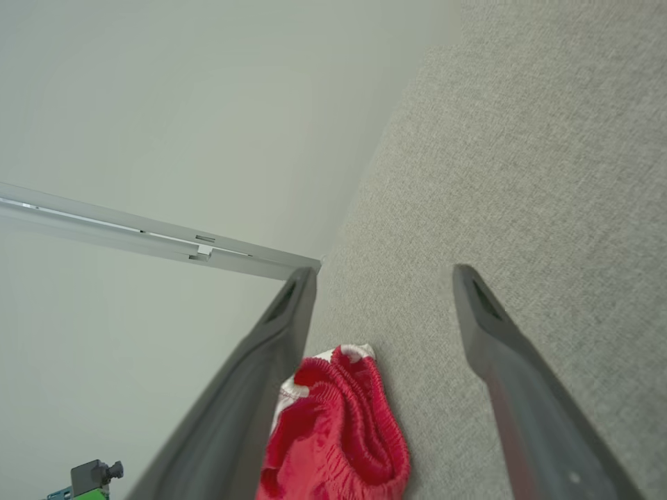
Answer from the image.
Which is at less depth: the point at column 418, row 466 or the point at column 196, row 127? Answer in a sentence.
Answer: That's the point at column 418, row 466.
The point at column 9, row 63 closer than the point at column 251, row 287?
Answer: Yep
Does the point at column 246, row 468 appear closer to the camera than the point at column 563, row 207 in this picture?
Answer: Yep
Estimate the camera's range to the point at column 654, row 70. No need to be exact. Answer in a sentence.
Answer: Its depth is about 12 cm.
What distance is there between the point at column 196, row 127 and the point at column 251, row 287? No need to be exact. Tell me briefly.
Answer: Approximately 35 cm.
